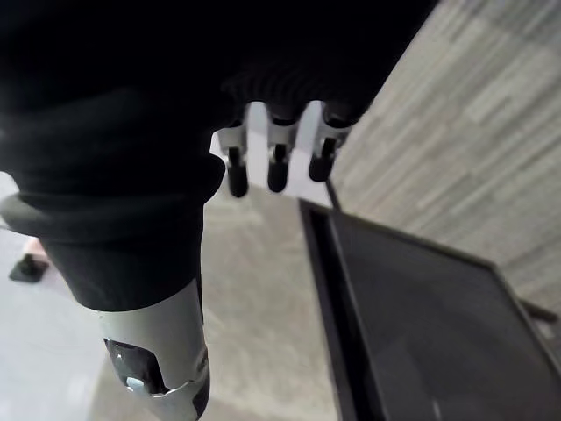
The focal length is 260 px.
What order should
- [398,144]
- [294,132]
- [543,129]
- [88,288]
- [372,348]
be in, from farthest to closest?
[398,144] → [543,129] → [372,348] → [294,132] → [88,288]

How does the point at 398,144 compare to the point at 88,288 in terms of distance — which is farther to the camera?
the point at 398,144

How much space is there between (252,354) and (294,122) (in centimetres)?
19.0

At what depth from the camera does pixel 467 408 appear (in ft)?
0.90

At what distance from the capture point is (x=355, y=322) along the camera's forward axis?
11.51 inches

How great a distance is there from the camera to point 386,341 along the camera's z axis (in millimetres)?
291

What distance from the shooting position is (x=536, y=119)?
64.6cm

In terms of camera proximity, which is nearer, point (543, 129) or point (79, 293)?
point (79, 293)

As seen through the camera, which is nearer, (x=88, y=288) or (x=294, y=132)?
(x=88, y=288)

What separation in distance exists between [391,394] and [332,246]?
0.17 meters

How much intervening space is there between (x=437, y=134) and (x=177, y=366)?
42.03 inches

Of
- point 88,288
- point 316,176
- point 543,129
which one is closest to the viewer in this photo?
point 88,288

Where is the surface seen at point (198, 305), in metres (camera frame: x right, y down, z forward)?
(-0.023, 0.027, 0.084)

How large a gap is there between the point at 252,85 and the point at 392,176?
111.6 cm

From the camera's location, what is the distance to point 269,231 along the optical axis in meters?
0.33

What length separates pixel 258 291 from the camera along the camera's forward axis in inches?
10.55

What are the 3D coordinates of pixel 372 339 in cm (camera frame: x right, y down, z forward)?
(11.0, 13.1, 28.6)

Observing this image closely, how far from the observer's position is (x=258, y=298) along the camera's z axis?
263mm

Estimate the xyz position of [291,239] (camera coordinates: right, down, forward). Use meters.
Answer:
(0.026, 0.027, 0.340)

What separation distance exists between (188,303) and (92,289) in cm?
2.4

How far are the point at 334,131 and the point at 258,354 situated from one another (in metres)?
0.19

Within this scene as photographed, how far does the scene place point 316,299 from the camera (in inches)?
11.48

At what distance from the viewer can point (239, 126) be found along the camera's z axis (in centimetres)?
12.4
